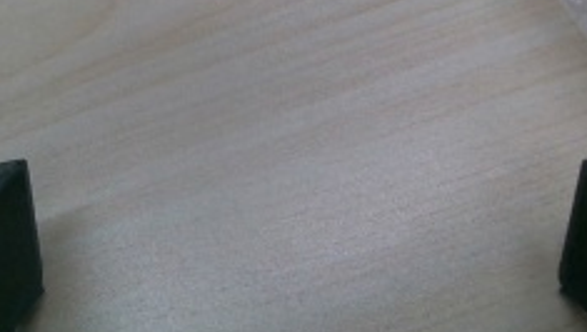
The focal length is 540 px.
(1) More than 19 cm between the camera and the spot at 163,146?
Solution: Nope
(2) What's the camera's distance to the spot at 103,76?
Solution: Approximately 12.6 cm
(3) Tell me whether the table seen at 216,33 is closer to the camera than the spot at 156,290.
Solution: Nope
